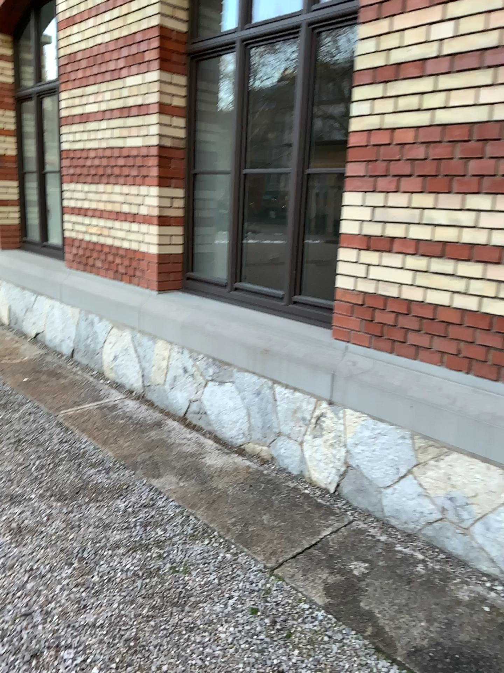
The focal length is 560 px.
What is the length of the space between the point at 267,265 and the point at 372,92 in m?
1.35

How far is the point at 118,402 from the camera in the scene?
4.21m

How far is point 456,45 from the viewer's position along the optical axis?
231 cm

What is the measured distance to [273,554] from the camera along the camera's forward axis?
2.50 metres

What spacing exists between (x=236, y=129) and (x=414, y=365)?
6.63ft

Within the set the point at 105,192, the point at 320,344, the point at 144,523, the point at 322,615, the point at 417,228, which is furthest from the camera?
the point at 105,192

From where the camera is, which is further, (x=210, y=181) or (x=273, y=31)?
(x=210, y=181)

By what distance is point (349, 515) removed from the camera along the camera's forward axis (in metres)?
2.82

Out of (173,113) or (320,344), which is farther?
(173,113)

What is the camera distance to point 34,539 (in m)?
2.56

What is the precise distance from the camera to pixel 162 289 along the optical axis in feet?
14.2

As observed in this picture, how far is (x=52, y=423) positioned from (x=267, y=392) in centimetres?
160

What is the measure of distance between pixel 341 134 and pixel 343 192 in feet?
1.30

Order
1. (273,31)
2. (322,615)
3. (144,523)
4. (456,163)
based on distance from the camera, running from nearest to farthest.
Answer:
(322,615) → (456,163) → (144,523) → (273,31)

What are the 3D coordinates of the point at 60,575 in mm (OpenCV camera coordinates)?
(-794, 1027, 2318)

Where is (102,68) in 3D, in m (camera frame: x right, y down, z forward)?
(-1.18, -2.08, 4.43)

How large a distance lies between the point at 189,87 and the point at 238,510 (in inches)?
118

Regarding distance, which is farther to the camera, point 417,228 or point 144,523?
point 144,523

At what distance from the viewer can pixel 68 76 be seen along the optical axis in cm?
493

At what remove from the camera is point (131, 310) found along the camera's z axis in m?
4.33

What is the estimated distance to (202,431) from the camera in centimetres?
378

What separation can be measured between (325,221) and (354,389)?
106 centimetres

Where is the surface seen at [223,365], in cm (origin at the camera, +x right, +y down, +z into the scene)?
(-18, 23, 359)
